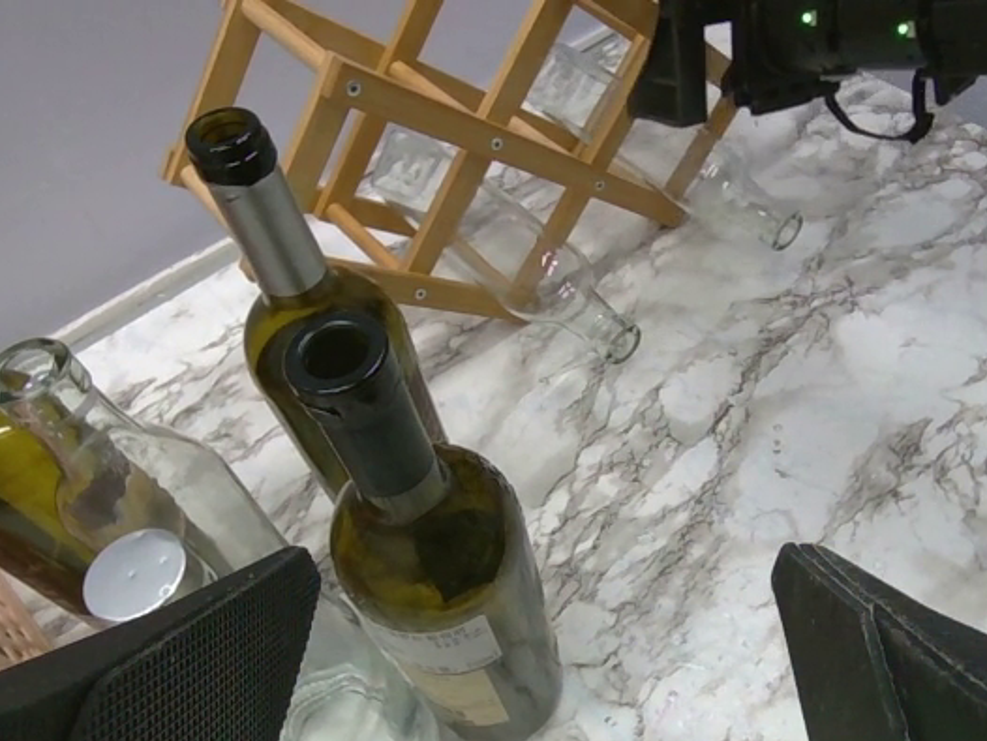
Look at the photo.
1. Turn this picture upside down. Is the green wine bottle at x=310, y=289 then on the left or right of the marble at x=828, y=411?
right
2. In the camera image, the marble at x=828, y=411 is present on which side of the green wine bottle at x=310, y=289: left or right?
right
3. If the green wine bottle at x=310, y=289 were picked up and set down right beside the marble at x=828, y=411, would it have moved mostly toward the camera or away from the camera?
away from the camera
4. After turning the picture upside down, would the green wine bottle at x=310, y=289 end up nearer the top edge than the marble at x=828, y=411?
no
